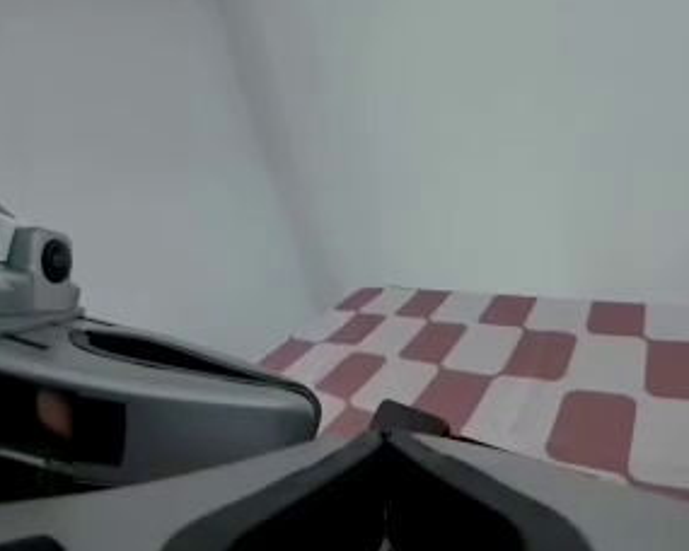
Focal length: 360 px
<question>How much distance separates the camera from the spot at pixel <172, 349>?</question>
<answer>It's about 0.143 meters away.</answer>
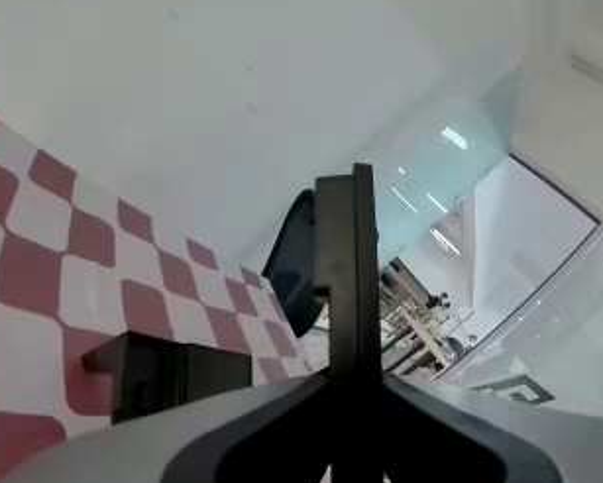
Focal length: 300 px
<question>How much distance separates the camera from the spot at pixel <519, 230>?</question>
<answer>It's about 2.272 meters away.</answer>
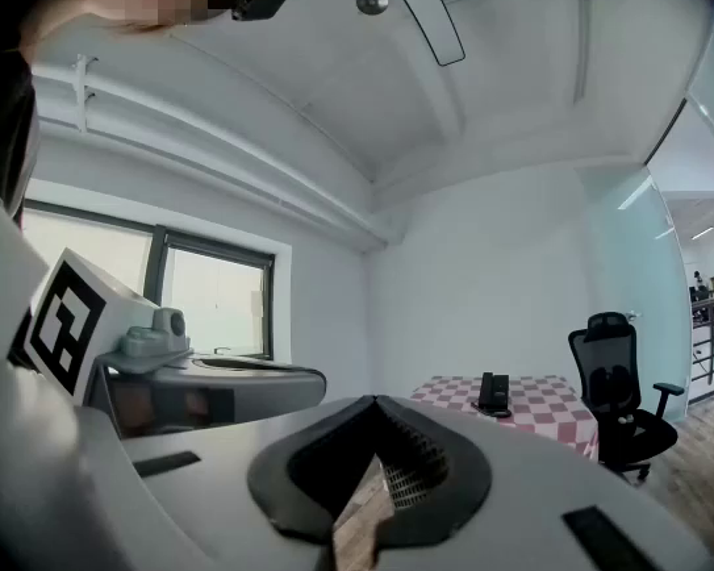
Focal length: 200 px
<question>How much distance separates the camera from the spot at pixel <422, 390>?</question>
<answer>It's about 0.982 meters away.</answer>
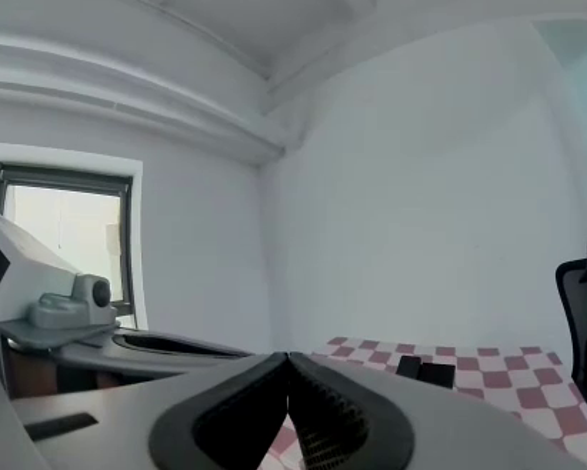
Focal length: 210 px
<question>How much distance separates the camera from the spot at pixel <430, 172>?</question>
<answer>It's about 1.138 meters away.</answer>
